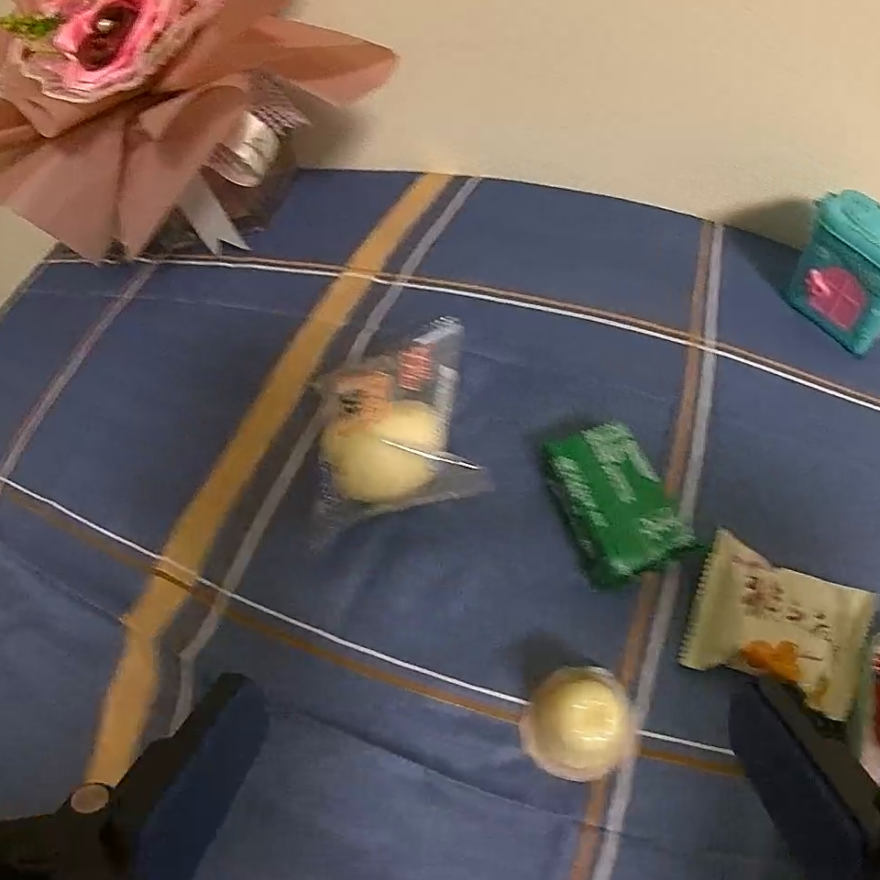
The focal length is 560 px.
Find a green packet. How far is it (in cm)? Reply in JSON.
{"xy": [615, 500], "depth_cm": 24.3}
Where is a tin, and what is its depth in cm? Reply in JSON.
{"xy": [863, 271], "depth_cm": 26.7}
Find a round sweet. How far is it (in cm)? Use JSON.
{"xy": [580, 722], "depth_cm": 19.2}
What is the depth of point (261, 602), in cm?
24.8
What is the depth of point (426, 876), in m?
0.194
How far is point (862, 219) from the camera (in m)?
0.260
